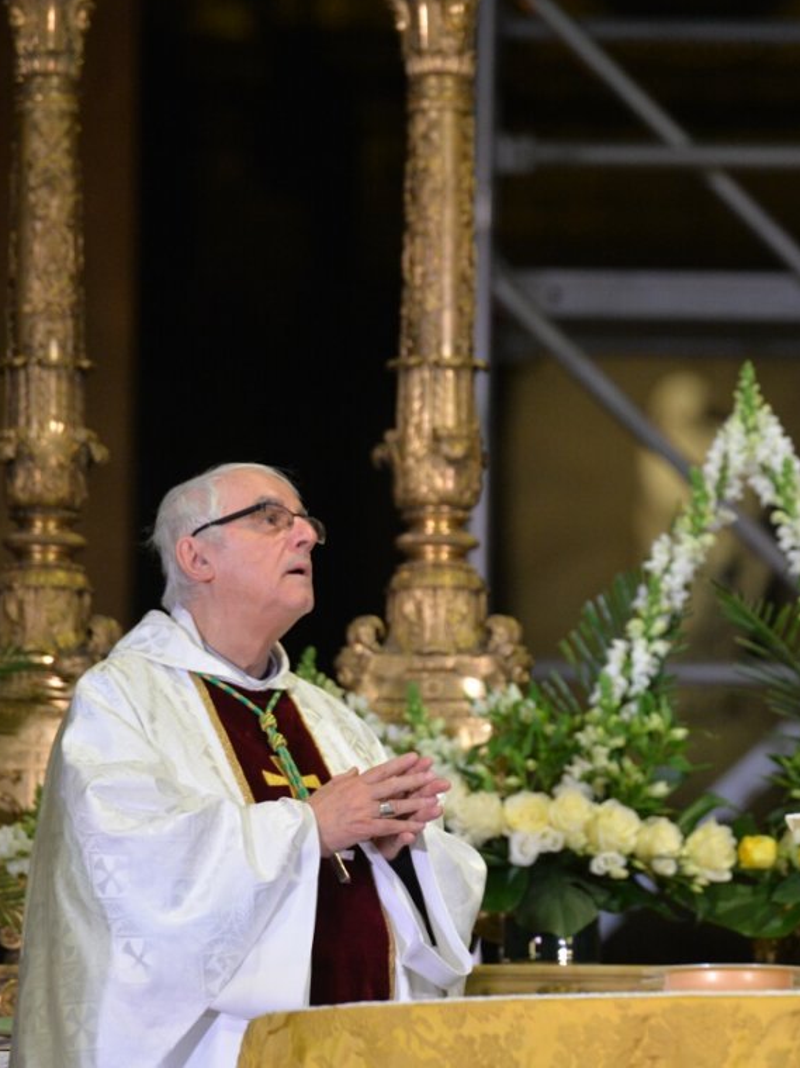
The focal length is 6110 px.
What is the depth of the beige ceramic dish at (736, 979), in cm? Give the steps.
Edges: (663, 978), (794, 978)
Real size ≈ 16.5 cm
Size in the image = 794 − 663 = 131 px
Depth = focal length × real size / size in the image = 6110 × 16.5 / 131 = 769.6 cm
